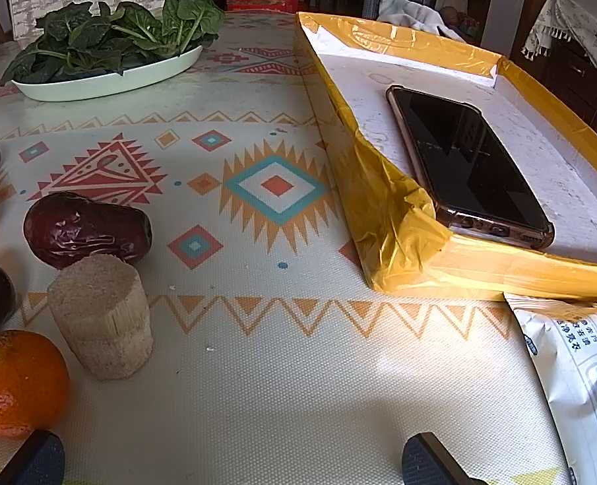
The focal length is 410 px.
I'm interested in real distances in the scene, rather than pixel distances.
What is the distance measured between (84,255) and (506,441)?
16.4 centimetres

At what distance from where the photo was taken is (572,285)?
142mm

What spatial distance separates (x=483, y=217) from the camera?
184 mm

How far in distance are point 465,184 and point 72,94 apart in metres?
0.270

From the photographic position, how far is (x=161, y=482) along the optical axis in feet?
0.308

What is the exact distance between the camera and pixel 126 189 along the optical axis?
187mm

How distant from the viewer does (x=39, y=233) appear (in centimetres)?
12.9

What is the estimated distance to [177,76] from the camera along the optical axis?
1.001 feet

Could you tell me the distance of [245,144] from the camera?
0.743 ft

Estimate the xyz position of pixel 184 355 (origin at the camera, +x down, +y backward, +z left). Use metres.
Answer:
(0.037, -0.126, 0.037)

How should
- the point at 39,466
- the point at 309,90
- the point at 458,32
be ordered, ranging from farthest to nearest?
the point at 458,32 → the point at 309,90 → the point at 39,466

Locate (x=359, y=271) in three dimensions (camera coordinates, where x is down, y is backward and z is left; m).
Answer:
(0.011, -0.164, -0.025)

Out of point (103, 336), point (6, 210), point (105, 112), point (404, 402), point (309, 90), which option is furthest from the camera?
point (309, 90)

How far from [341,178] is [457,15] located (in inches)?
135.24

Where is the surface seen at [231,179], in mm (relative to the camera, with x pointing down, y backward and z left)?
(-32, -200, 33)

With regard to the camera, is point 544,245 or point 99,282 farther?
point 544,245

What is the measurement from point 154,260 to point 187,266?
0.014 m

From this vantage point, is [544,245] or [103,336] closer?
[103,336]

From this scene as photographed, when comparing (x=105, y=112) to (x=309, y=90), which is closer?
(x=105, y=112)

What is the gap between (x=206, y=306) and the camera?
0.465ft

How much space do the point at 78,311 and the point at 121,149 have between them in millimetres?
145

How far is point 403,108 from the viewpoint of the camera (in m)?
0.263

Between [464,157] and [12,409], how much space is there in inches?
9.69
